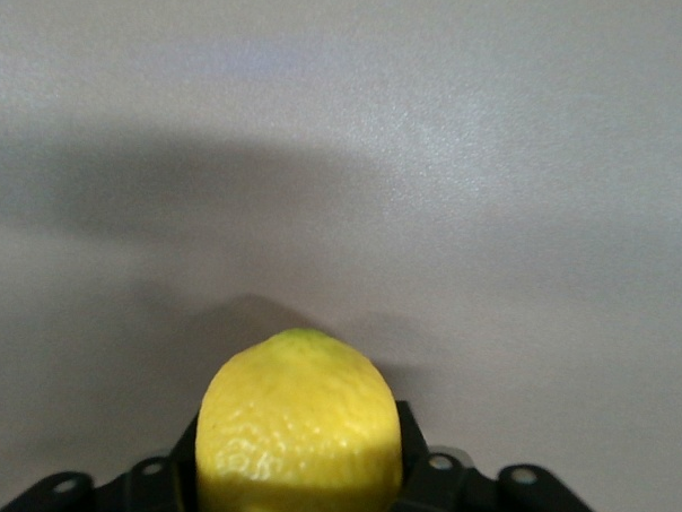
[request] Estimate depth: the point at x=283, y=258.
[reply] Depth: 0.152 metres.
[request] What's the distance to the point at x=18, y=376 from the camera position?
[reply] About 0.155 metres from the camera.
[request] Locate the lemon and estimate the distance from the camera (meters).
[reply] x=299, y=433, 0.108 metres
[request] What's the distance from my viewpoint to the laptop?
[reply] I can't spot any laptop.
